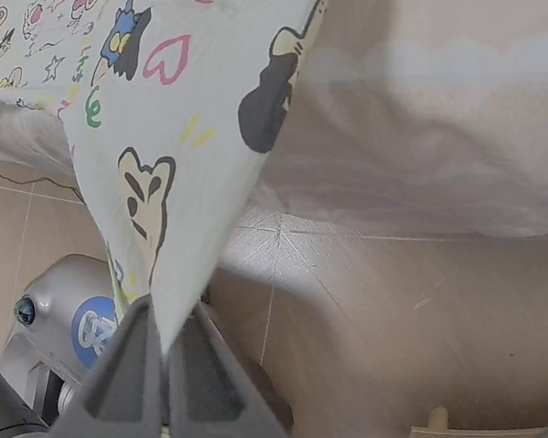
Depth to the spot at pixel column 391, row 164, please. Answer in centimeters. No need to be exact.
Roughly 17 cm.

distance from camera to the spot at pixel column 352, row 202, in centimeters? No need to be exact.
I'd say 23 cm.

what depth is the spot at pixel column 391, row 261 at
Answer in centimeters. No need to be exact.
Roughly 53 cm.

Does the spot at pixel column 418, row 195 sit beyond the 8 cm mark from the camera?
Yes

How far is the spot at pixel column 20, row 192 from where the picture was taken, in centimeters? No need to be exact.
The depth is 88 cm.

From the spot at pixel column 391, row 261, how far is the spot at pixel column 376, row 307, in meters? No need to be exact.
Best guess: 0.07 m.

